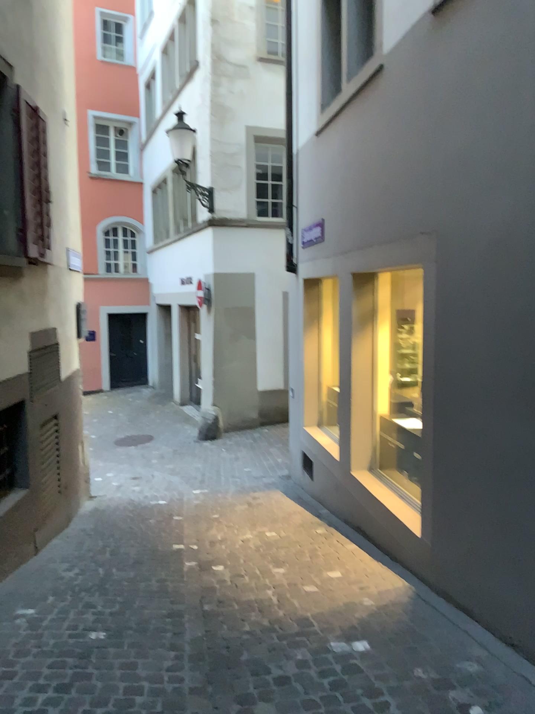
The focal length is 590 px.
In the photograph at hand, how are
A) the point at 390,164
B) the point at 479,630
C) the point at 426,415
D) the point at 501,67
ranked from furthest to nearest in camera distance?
the point at 390,164 → the point at 426,415 → the point at 479,630 → the point at 501,67

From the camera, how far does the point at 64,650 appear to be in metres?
2.89

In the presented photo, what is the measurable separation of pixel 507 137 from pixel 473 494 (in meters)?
1.75

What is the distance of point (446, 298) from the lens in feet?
11.0

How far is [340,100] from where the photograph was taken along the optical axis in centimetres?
488

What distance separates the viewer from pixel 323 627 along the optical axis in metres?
3.14

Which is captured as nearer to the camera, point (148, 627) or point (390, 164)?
point (148, 627)

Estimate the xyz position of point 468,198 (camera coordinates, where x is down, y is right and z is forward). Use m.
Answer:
(-0.78, 1.04, 3.06)

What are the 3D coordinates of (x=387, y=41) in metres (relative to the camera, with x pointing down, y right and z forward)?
(-2.07, 0.81, 4.00)

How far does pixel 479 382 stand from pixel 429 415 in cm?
57

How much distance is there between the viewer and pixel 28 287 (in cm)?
427

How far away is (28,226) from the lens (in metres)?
4.41

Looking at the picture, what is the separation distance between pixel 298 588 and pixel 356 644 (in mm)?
859

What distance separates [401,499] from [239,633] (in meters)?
1.71

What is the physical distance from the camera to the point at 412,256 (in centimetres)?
391

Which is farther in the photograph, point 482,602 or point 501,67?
point 482,602

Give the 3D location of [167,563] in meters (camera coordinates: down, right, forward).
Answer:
(1.53, -0.71, 4.25)

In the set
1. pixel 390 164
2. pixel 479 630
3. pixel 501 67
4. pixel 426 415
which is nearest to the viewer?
pixel 501 67

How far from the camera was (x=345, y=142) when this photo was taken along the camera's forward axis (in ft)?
16.0

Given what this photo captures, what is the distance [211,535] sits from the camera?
4855mm

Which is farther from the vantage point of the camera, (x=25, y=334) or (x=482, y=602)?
(x=25, y=334)

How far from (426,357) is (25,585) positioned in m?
2.88

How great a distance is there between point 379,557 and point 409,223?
2332 mm
